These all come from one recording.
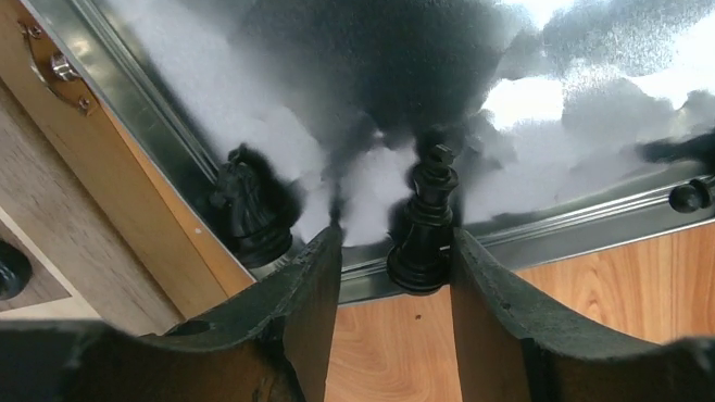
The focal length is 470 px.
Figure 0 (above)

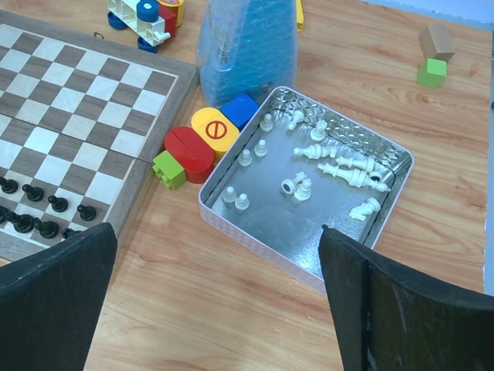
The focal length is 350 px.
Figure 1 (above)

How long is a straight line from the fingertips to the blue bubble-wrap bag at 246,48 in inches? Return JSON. {"value_in": 10.3}
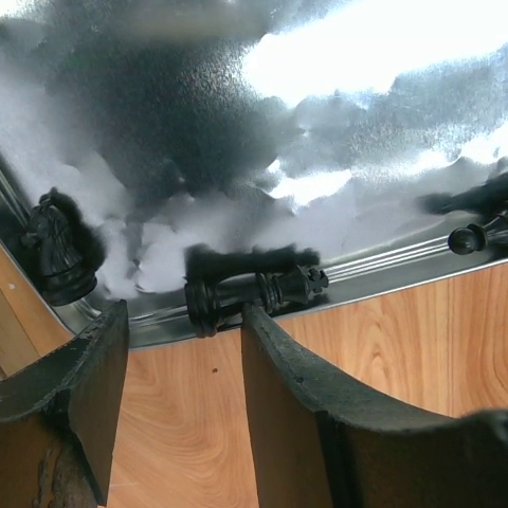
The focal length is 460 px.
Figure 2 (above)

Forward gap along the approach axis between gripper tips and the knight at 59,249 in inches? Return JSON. {"value_in": 0.5}
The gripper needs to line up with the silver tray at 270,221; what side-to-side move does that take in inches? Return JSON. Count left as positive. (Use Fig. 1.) {"left_in": -2.0}
